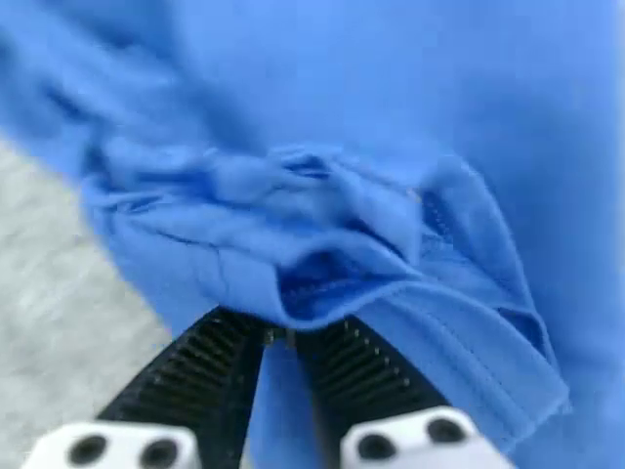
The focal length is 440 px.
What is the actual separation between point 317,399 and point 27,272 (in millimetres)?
97

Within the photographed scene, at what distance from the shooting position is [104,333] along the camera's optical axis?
14.2cm

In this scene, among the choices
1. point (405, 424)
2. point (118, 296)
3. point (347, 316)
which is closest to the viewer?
point (405, 424)

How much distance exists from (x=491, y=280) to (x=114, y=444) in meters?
0.102

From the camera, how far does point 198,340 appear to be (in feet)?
0.332

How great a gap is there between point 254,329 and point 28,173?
0.073m

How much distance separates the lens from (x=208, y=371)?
3.67 inches

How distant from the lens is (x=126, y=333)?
14.3 cm

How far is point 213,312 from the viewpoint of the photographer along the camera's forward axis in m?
0.113

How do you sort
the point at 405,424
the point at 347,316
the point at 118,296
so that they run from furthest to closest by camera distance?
the point at 118,296, the point at 347,316, the point at 405,424

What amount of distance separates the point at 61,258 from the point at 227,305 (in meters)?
0.053

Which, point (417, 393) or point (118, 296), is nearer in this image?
point (417, 393)

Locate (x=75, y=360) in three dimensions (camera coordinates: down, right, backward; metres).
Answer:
(0.043, -0.076, -0.146)

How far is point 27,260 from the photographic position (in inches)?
5.11

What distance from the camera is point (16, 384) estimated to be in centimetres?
15.0

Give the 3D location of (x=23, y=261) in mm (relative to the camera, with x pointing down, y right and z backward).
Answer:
(9, -83, -130)

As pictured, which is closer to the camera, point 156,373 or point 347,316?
point 156,373

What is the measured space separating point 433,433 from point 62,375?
0.127 metres

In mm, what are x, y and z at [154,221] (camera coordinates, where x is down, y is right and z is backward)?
(-2, -41, -120)

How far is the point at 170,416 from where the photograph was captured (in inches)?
3.20

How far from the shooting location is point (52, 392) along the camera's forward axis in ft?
0.499

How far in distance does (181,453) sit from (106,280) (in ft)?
0.251

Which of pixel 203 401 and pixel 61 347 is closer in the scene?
pixel 203 401
